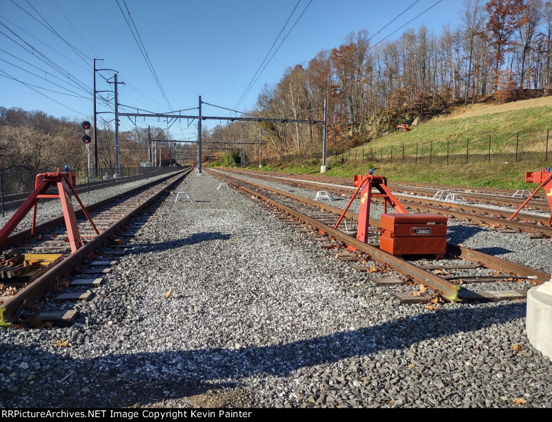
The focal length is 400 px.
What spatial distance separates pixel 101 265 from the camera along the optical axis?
6582mm

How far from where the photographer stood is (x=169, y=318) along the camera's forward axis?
4402 mm

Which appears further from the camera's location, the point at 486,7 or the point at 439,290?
the point at 486,7

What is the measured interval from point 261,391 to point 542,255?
6482 mm

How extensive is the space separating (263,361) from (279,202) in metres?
12.3

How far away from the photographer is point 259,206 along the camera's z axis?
14734 millimetres

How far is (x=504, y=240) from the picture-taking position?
8562 millimetres

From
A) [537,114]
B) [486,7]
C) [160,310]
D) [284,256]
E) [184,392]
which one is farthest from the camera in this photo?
[486,7]

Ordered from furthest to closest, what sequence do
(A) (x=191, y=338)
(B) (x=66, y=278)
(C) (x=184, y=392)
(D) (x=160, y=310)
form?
(B) (x=66, y=278), (D) (x=160, y=310), (A) (x=191, y=338), (C) (x=184, y=392)

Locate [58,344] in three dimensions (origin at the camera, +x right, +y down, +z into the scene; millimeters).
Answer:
(-2008, 1239, 3703)

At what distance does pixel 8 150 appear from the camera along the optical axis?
26484mm

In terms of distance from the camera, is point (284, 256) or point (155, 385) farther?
point (284, 256)

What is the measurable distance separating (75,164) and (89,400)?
52.8 meters

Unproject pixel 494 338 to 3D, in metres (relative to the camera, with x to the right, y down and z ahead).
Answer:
(2.06, 1.20, 3.77)

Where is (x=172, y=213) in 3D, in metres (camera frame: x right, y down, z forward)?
(-3.46, 0.07, 13.44)

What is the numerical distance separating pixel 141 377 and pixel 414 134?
68.7 metres

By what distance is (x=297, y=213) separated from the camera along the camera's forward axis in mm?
11727

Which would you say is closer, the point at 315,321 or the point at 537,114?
the point at 315,321

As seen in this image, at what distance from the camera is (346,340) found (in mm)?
3846

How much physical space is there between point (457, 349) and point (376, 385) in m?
1.03

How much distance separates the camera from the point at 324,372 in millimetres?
3264

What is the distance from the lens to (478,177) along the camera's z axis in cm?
2581

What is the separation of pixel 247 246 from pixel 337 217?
443 cm
